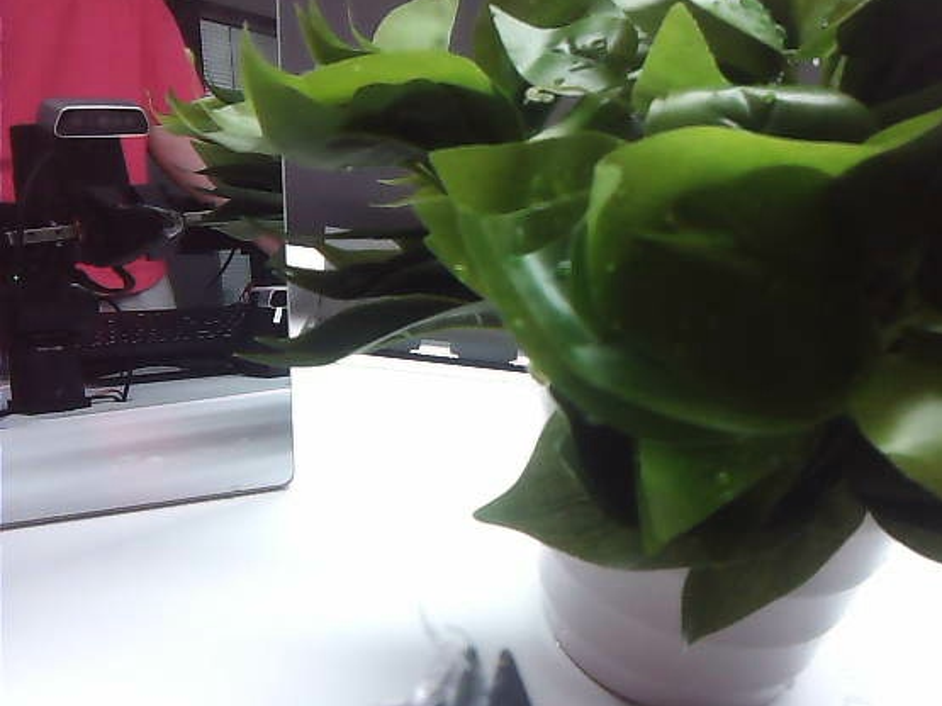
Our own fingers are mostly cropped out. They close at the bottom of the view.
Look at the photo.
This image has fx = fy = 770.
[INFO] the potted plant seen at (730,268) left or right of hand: right
